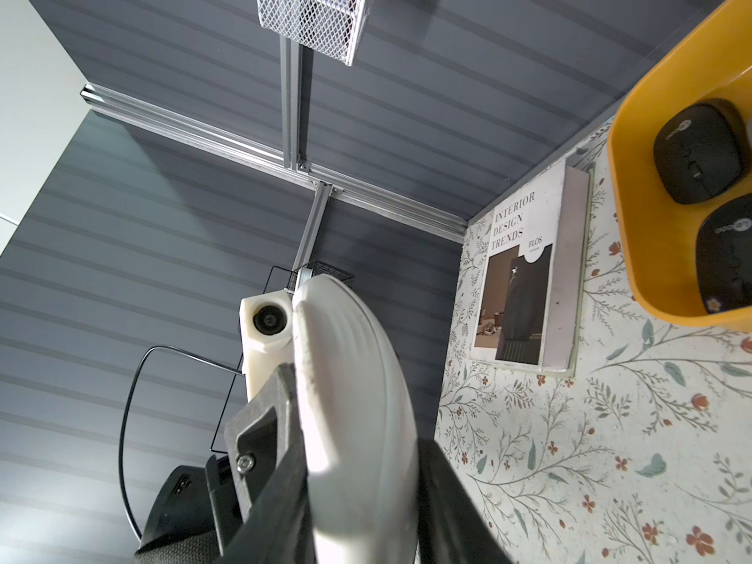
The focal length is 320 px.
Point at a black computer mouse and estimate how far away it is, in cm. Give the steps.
Location: (702, 153)
Opposite edges: (682, 111), (722, 191)
Apparent size = sqrt((722 - 682)^2 + (191 - 111)^2) = 89 px
Physical size ≈ 8.3 cm
Depth = focal length * physical size / apparent size = 320 * 8.3 / 89 = 29.8 cm
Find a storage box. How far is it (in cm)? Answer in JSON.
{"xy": [718, 51], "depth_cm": 26.8}
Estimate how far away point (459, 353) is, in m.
0.65
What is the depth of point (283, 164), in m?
0.76
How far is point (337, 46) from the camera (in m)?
0.36
